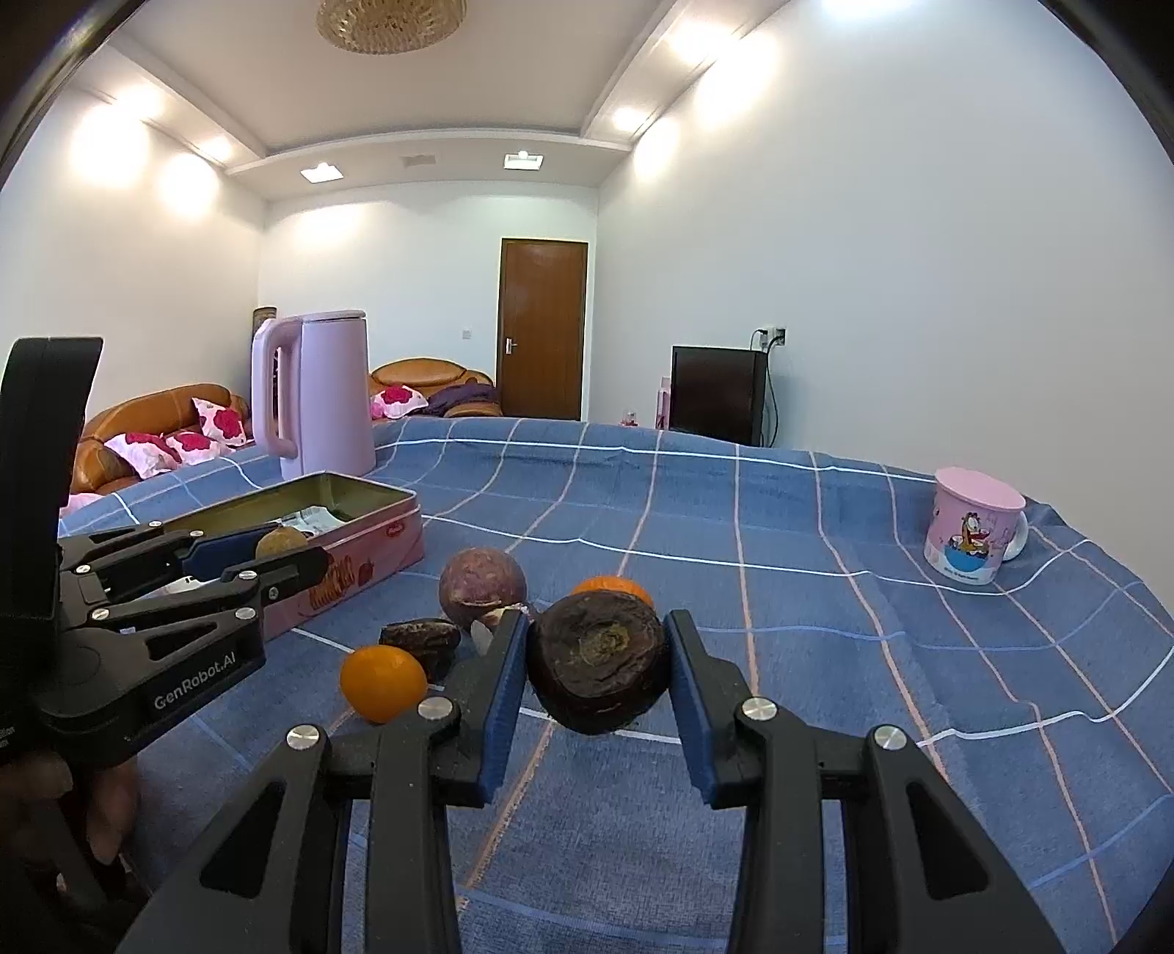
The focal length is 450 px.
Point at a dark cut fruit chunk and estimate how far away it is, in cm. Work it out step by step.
Position in the image: (596, 650)
Endpoints: (535, 691), (662, 627)
Apparent size = √((662 − 535)² + (691 − 627)²) = 142 px
Real size ≈ 3.5 cm
Depth = focal length × real size / apparent size = 450 × 3.5 / 142 = 11.1 cm
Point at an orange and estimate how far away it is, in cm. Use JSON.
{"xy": [381, 680], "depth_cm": 16.0}
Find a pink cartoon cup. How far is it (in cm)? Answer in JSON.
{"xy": [976, 528], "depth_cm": 28.3}
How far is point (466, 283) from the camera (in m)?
3.90
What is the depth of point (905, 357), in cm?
101.5
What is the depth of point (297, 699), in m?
0.17
